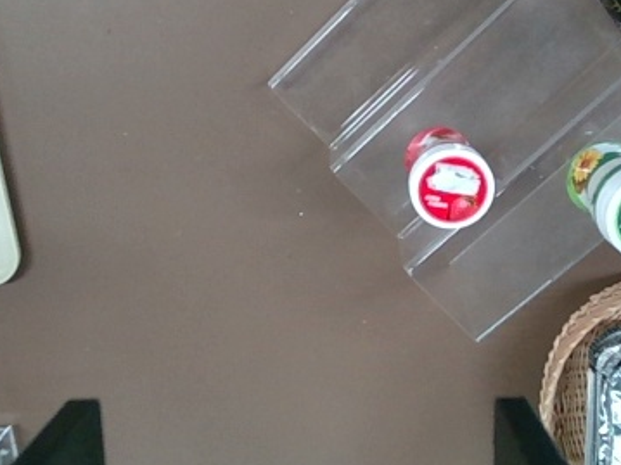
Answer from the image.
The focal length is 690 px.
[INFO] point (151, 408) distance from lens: 71.1 centimetres.
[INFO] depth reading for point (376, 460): 71.3 centimetres.
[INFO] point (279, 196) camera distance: 62.2 centimetres.
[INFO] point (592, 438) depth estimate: 61.5 centimetres.
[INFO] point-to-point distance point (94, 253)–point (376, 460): 34.4 centimetres.
